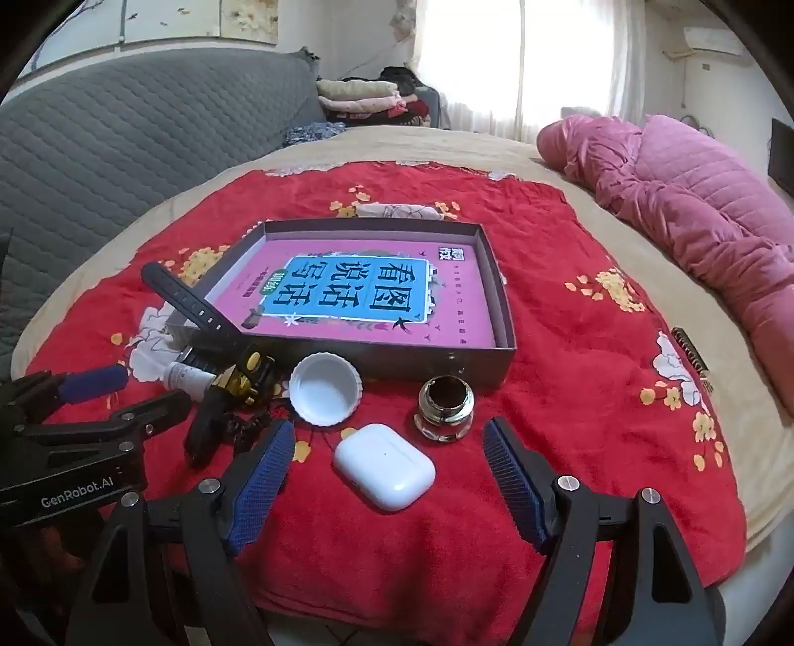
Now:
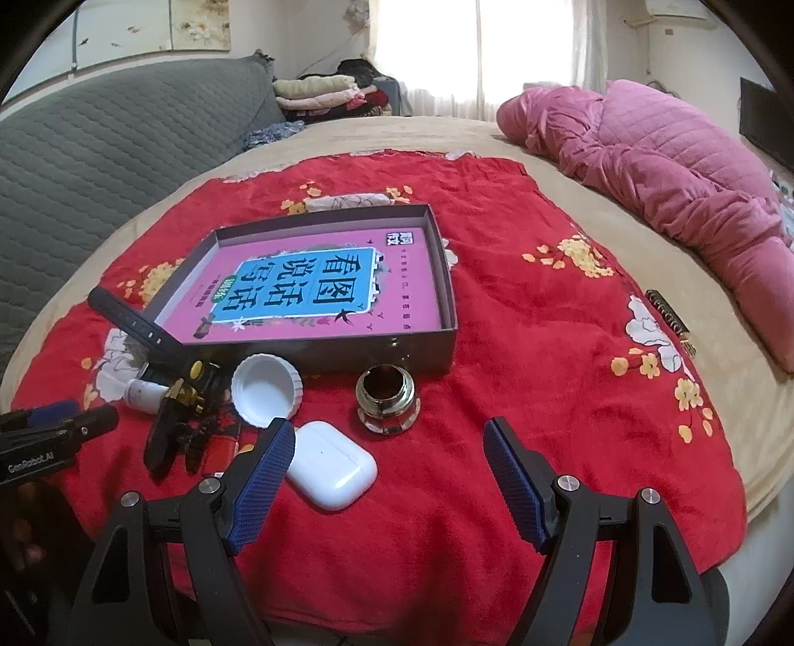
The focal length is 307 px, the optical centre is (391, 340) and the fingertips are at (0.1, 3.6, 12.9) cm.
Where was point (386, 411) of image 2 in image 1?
[448, 419]
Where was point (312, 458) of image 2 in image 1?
[374, 459]
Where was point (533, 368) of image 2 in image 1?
[575, 390]
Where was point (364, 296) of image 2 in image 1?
[421, 307]
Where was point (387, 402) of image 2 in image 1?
[450, 411]
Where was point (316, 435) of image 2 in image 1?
[378, 437]
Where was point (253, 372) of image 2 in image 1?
[312, 370]
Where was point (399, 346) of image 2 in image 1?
[456, 359]
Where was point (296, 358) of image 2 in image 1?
[355, 360]
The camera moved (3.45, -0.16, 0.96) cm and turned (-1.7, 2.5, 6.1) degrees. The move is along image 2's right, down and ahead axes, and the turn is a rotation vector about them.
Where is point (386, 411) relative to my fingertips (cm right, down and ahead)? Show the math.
Same point in image 1: (448, 419)
Lens distortion: small
Without the rotation = (448, 419) rotated by (1.7, -2.5, -6.1) degrees = (441, 403)
Shift in x = 441 − 386 = 55 px
Pixels from centre = 441 − 391 = 50 px
Depth = (focal length × move right − pixels from centre × move ahead) / shift = (307 × 3.45 − 50 × 0.96) / 55 = (1059.15 − 48) / 55 = 1011.15 / 55 = 18.4 cm
Right of the camera = (x − centre x) × depth / focal length = (386 − 391) × 18.4 / 307 = -0.3 cm
Down from the camera = (y − centre y) × depth / focal length = (411 − 340) × 18.4 / 307 = 4.3 cm
Offset = (right, down, depth) − fingertips = (-0.3, 4.3, 18.4) − (0.1, 3.6, 12.9) = (-0.4, 0.7, 5.5) cm
If I closed now, would that point be between the fingertips? no
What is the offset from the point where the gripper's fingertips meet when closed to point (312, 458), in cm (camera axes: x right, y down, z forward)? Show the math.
Same point in image 1: (374, 459)
Lens distortion: too large to triangulate
Depth ≈ 15.9 cm
Right of the camera ≈ -4.4 cm
Down from the camera ≈ 6.6 cm
Offset = (right, down, depth) − fingertips = (-4.4, 6.6, 15.9) − (0.1, 3.6, 12.9) = (-4.5, 3.0, 3.0) cm
If I closed now, would that point be between the fingertips? no
